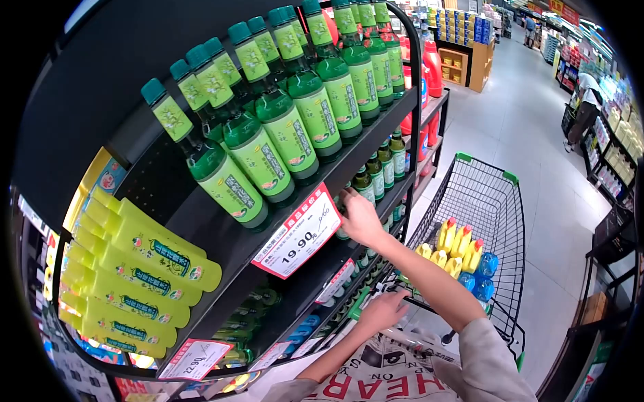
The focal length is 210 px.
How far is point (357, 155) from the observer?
320mm

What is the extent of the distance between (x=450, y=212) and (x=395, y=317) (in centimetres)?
83.0

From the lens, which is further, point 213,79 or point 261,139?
point 261,139

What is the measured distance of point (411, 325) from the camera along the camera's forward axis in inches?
42.29

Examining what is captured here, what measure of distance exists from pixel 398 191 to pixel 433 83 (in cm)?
76.0

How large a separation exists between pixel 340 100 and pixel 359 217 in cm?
19.8

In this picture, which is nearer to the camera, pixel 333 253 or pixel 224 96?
pixel 224 96

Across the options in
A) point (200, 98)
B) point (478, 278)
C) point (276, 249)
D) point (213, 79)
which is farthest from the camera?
point (478, 278)

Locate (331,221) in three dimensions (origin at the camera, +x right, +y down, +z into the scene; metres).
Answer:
(0.015, 0.033, 0.335)

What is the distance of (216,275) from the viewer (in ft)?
0.882

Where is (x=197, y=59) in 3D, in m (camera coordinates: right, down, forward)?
(-0.118, -0.133, 0.137)

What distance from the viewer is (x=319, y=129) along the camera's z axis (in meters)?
0.282

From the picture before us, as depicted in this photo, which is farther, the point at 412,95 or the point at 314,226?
the point at 412,95

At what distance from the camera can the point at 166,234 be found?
8.82 inches

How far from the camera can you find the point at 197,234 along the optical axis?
334mm

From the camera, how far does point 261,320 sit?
1.710ft

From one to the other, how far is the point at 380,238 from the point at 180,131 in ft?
1.086

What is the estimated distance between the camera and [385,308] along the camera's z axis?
39.6cm

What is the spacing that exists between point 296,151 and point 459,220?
3.425 ft

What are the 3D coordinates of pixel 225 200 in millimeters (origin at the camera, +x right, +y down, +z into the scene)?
(-113, -1, 228)

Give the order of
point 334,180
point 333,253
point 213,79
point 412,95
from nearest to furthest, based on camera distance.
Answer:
point 213,79
point 334,180
point 412,95
point 333,253

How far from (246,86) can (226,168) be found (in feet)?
0.368

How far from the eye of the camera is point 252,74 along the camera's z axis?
184 mm
